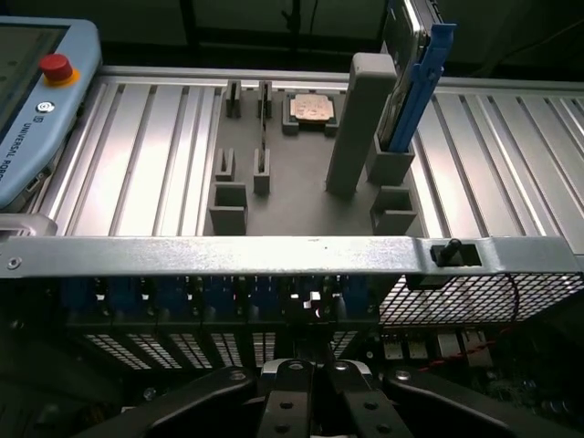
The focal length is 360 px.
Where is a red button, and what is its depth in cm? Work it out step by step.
Location: (56, 67)
Opposite edges: (49, 55), (62, 80)
Apparent size = sqrt((62 - 49)^2 + (80 - 55)^2) = 28 px
Actual size ≈ 3.0 cm
Depth = focal length * actual size / apparent size = 360 * 3.0 / 28 = 38.6 cm
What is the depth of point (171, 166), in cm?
38.3
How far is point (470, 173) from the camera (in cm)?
39.8
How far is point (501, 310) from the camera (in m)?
0.224
